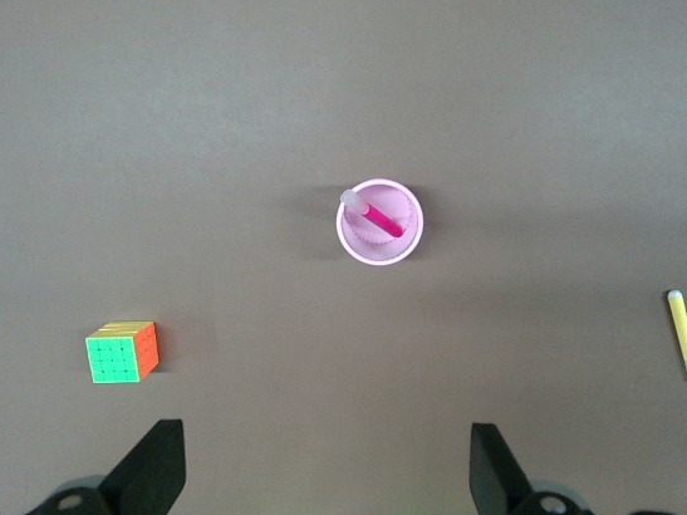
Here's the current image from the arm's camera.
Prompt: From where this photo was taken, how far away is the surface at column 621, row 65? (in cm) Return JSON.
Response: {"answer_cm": 54.9}

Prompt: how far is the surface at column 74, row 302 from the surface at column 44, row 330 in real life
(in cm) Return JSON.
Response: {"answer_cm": 6.1}

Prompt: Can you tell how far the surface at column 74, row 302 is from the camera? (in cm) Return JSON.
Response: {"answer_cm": 64.0}

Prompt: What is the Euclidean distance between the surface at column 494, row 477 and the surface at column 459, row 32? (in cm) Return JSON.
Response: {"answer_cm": 54.1}

